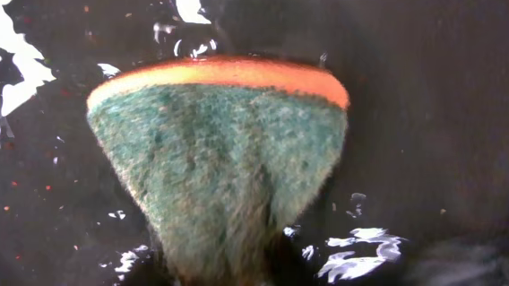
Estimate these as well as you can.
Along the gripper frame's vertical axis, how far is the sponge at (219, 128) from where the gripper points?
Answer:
0.039 m up.
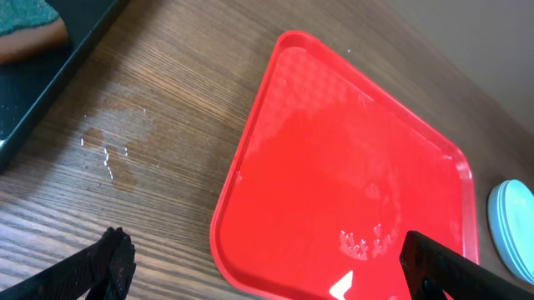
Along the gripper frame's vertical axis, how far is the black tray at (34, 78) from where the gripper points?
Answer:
0.034 m up.
